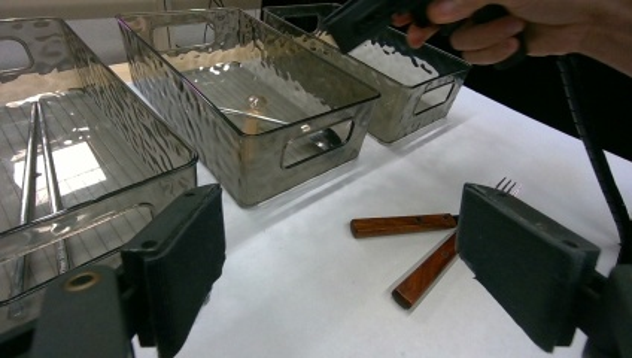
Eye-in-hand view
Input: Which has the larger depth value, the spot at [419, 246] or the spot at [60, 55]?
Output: Farther: the spot at [60, 55]
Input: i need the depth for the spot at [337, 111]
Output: That's 27.1 cm.
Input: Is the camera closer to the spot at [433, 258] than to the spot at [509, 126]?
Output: Yes.
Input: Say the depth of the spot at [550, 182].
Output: The depth is 38.6 cm.
